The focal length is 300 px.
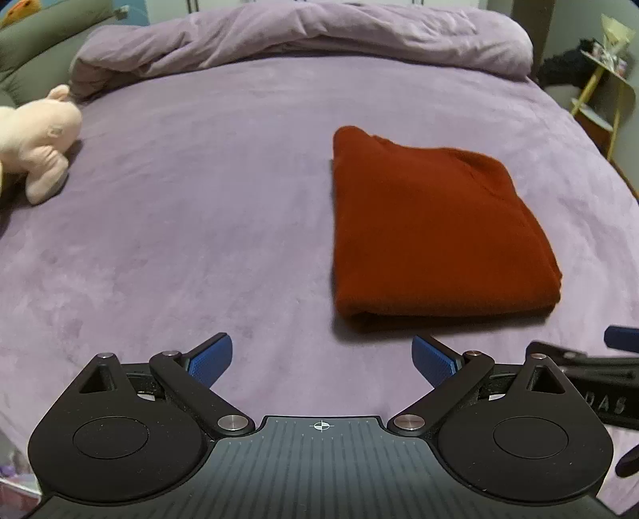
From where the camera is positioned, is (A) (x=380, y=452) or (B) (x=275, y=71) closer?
(A) (x=380, y=452)

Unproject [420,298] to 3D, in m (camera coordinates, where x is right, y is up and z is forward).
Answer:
(0.075, -0.026, 0.215)

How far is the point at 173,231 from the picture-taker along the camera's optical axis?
0.314m

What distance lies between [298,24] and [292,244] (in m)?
0.723

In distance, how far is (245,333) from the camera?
243 mm

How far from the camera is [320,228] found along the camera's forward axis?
31.0 cm

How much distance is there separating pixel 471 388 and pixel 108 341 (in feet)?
0.983

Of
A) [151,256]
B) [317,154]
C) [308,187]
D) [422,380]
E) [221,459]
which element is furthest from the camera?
[317,154]

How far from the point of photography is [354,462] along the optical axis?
0.165 ft

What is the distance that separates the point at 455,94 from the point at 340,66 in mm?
289

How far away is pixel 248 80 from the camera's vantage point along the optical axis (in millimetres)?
590

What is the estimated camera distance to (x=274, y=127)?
1.440 feet

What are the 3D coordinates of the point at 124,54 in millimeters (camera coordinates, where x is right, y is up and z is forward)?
(-617, 658, 601)

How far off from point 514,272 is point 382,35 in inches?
29.48

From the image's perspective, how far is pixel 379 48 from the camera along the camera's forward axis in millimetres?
666

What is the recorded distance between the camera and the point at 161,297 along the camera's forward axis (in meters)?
0.263
